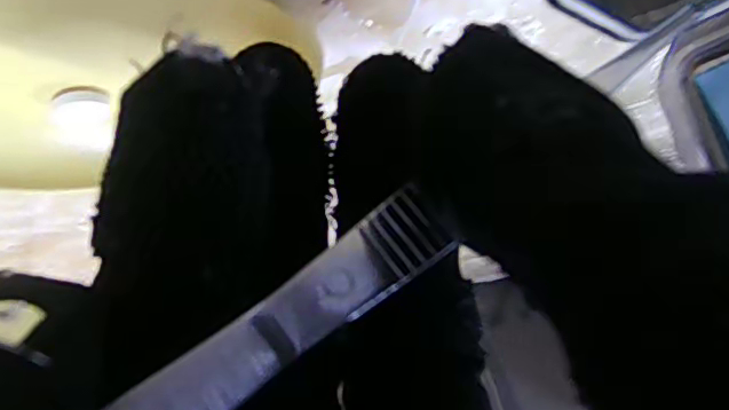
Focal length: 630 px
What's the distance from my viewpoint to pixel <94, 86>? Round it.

About 14 centimeters

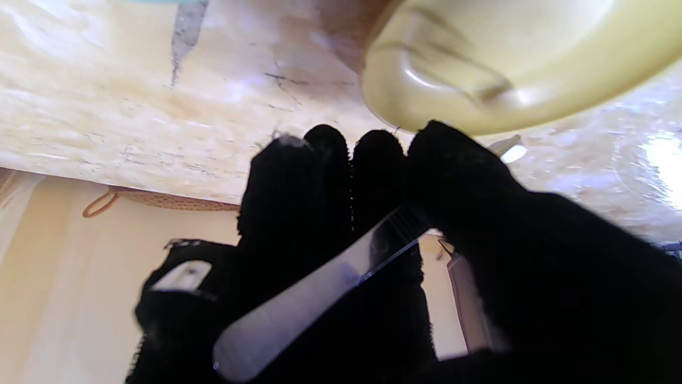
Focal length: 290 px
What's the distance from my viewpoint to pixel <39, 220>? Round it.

About 27 centimeters

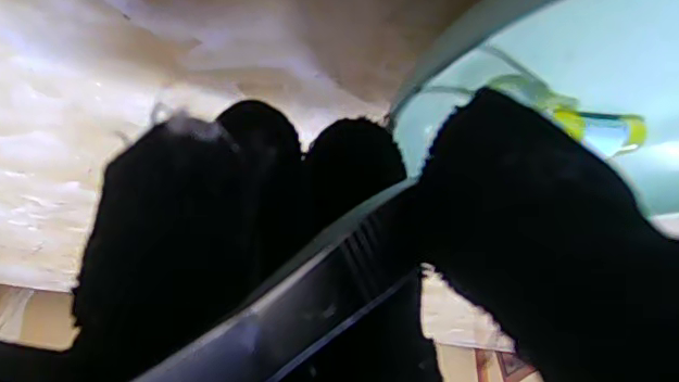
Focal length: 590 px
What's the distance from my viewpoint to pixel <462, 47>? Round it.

About 9 centimeters

